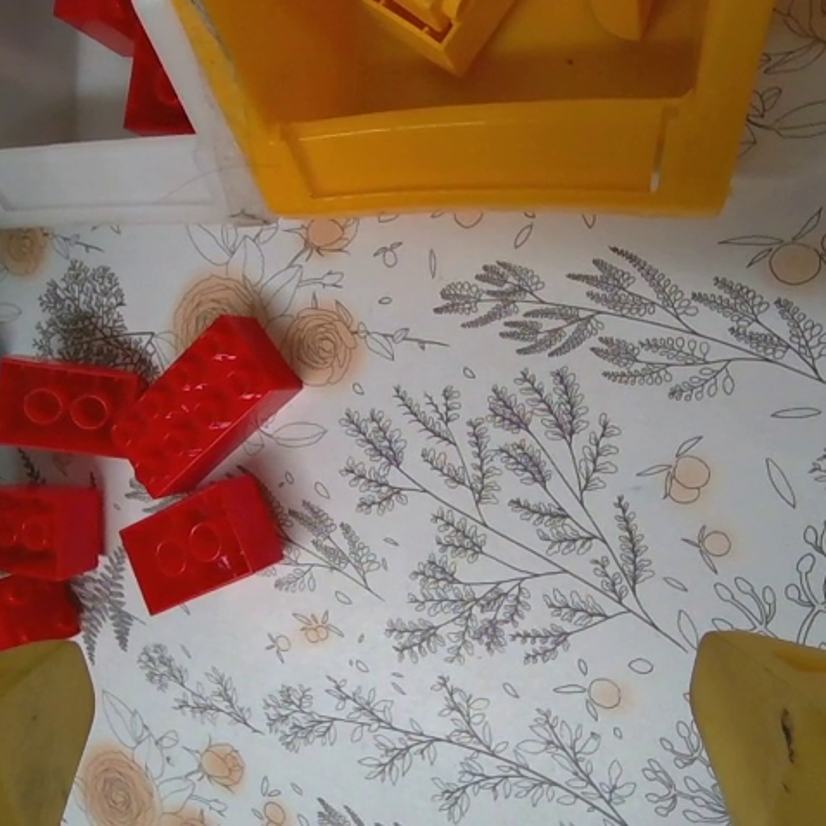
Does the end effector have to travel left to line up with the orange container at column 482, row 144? no
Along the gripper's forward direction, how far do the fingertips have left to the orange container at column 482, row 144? 103 mm
